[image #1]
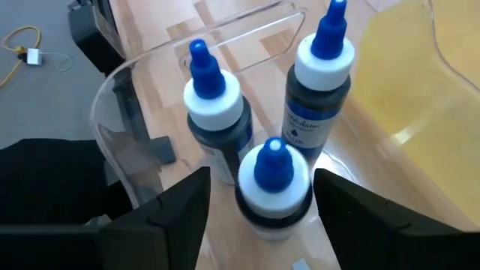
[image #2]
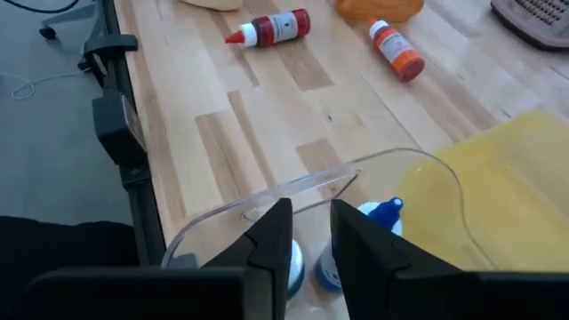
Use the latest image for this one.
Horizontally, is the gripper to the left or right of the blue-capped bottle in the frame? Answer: left
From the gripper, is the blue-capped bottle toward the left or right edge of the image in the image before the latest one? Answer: right
